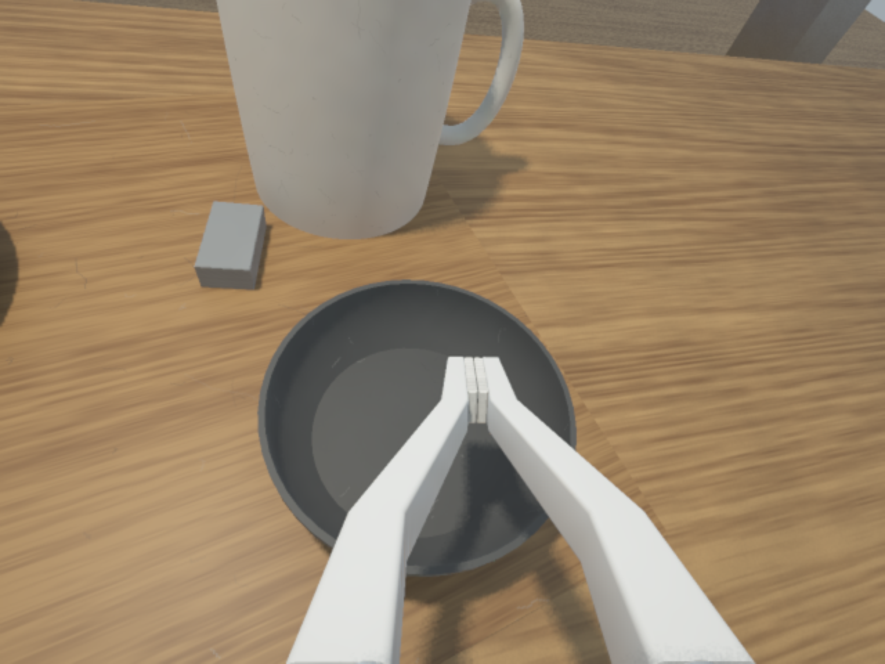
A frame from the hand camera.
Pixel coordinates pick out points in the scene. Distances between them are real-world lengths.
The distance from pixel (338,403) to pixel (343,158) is 100 mm.
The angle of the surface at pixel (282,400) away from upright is 25°.
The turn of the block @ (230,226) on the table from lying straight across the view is 86°.
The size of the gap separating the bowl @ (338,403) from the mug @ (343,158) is 54 mm.
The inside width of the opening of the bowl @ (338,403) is 100 mm.
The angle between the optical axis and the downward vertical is 37°.
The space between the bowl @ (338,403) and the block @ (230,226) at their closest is 47 mm.
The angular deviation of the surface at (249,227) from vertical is 89°.
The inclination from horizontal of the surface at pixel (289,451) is 55°.
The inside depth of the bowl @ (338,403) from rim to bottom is 26 mm.
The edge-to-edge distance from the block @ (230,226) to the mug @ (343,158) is 7 mm.
